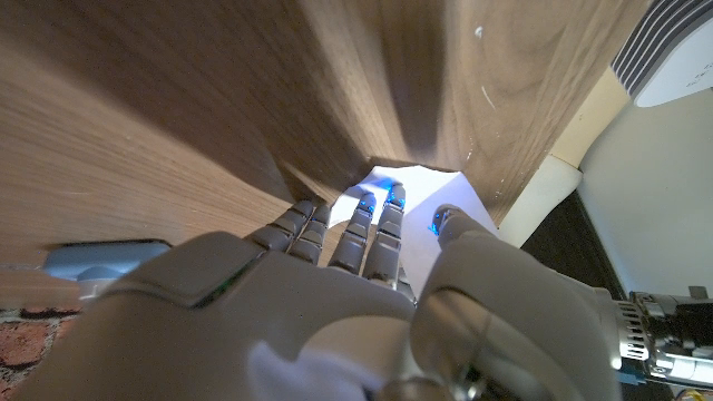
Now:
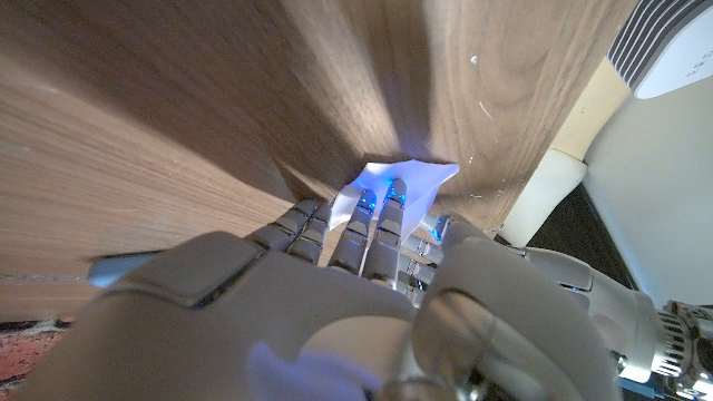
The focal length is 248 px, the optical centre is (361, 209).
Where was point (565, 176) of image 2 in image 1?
[560, 182]
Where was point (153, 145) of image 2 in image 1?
[96, 115]
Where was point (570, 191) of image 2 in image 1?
[565, 197]
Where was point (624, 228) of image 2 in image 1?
[615, 237]
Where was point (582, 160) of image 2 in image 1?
[577, 168]
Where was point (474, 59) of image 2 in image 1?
[478, 31]
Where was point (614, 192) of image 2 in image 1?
[607, 200]
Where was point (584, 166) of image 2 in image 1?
[579, 173]
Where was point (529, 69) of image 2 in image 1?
[541, 50]
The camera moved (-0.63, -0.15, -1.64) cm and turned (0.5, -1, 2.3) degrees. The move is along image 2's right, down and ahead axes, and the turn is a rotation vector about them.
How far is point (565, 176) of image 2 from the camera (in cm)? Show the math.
In image 1: (560, 182)
Lens distortion: small
Corrected for the turn = (560, 182) rotated by (-0.5, 1, -2.3) degrees = (566, 176)
Parallax in x = 566 - 565 = 1 px, too small to triangulate
Estimated depth ≈ 157.6 cm
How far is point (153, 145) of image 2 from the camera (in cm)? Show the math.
In image 1: (96, 115)
Lens distortion: small, but non-square pixels can throw off triangulation
Estimated depth ≈ 11.6 cm
